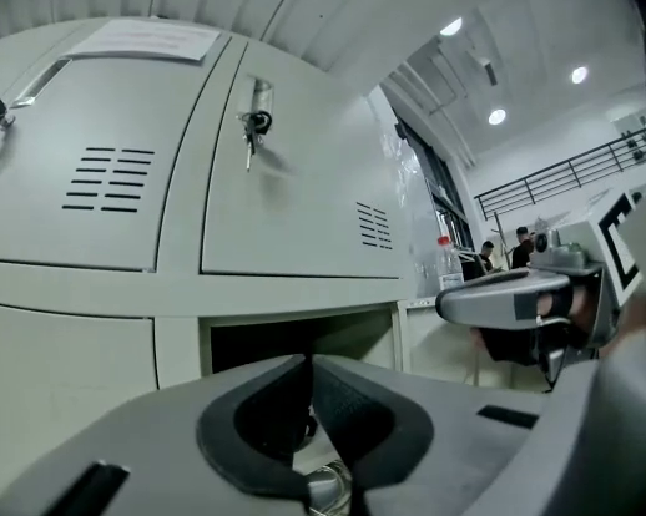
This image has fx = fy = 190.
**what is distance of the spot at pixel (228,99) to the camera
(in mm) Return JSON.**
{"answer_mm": 164}

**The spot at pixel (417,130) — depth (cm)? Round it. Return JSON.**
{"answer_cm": 370}

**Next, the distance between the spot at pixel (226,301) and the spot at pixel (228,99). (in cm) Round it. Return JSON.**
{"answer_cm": 22}

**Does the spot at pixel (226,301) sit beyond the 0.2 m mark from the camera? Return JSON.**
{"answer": false}

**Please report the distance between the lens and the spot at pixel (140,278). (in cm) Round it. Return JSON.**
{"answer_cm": 9}

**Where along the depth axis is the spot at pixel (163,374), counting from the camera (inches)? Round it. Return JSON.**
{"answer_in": 3}

